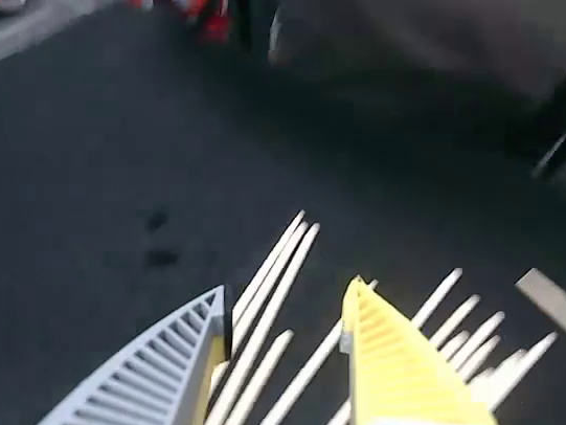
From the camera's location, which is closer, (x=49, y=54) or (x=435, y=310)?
(x=435, y=310)

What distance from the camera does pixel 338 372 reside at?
278 millimetres

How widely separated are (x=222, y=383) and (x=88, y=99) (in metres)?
0.254

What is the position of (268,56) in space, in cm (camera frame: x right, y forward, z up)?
(-1.4, 44.2, 14.5)

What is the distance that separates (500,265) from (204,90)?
267mm

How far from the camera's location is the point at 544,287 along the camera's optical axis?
1.078ft

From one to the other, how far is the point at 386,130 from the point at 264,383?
0.763ft

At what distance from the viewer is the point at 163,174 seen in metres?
0.347

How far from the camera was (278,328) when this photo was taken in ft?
0.946

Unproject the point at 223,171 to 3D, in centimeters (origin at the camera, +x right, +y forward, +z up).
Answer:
(-4.5, 35.5, 3.1)

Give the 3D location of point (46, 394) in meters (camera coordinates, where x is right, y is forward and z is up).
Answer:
(-0.128, 0.252, -0.098)

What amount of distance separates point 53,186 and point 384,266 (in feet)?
0.773

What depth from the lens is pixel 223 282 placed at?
30.2cm

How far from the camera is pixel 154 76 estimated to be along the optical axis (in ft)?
1.336

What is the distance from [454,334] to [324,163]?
0.152 m

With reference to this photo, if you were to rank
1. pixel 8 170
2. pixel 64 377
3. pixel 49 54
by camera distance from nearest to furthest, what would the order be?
1. pixel 64 377
2. pixel 8 170
3. pixel 49 54

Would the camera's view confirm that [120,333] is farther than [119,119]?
No

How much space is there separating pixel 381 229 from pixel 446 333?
0.081m

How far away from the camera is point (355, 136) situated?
393mm

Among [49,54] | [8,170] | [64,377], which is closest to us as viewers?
[64,377]

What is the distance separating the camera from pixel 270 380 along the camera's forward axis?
0.270 metres

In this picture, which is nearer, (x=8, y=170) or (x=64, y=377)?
(x=64, y=377)

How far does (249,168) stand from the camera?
0.360m
